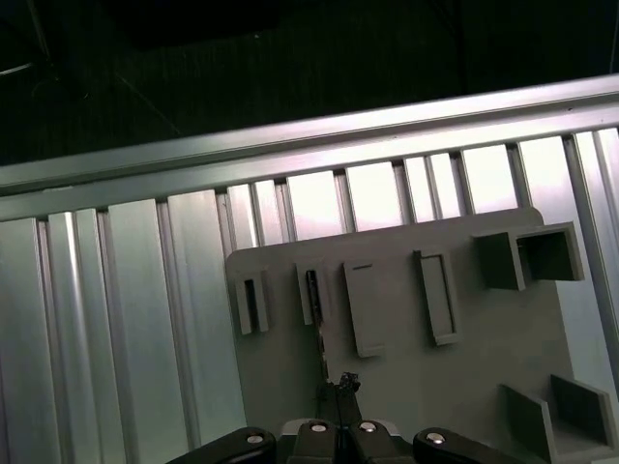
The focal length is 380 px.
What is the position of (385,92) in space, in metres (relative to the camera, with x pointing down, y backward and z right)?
(-0.410, -1.086, 0.216)

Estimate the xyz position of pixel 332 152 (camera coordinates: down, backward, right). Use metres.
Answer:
(-0.056, -0.256, 0.015)

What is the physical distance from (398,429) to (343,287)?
0.095 metres

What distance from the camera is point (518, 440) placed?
0.228 metres

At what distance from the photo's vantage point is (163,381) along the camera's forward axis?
0.241 metres

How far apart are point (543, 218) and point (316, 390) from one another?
18.4 cm

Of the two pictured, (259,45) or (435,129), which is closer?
(435,129)

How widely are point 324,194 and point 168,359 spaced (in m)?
0.145

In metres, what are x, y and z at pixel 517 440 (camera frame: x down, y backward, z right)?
(0.124, -0.230, 0.127)

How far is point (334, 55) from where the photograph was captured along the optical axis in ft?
3.606

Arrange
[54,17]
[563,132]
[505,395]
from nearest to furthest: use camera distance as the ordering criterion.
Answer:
[505,395], [563,132], [54,17]

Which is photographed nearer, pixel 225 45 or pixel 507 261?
pixel 507 261

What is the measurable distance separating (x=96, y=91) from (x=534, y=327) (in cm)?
122.5

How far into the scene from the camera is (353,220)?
9.94 inches

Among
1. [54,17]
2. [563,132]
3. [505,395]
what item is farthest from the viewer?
[54,17]

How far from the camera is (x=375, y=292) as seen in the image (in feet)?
0.776

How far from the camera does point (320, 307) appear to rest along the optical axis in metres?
0.219

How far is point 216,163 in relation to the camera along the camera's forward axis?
0.254 metres

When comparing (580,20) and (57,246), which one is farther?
(580,20)

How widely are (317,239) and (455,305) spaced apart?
3.67 inches

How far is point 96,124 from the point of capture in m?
1.075

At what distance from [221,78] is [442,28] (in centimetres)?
66.1

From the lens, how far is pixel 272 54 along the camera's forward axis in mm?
1100
